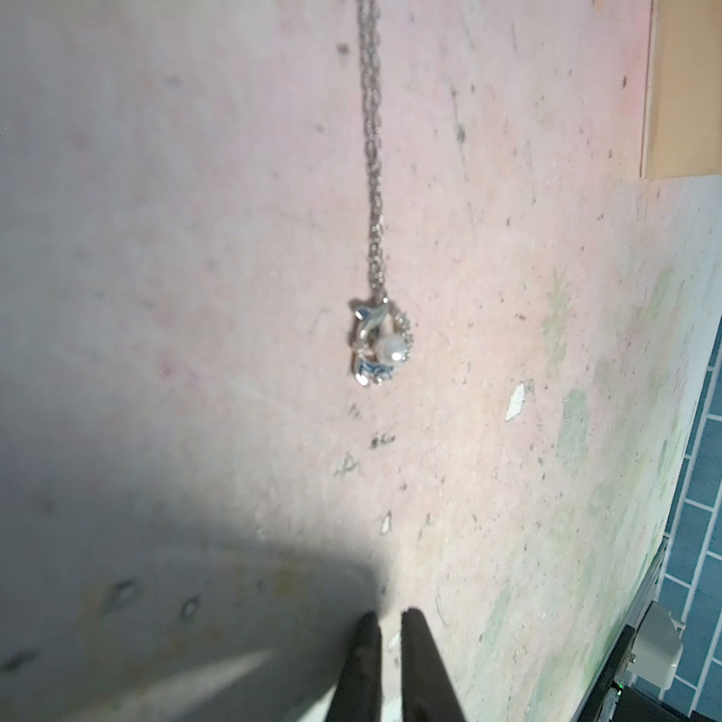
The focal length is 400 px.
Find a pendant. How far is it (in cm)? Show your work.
Pixel: (382, 334)
Endpoints: (381, 301), (383, 381)
Size in pixels = √((383 - 381)² + (381 - 301)²) = 80 px
True size ≈ 1.5 cm
Depth = focal length · true size / size in pixels = 400 · 1.5 / 80 = 7.5 cm
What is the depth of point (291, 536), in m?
0.073
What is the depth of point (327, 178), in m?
0.064
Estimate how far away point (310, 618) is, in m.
0.081
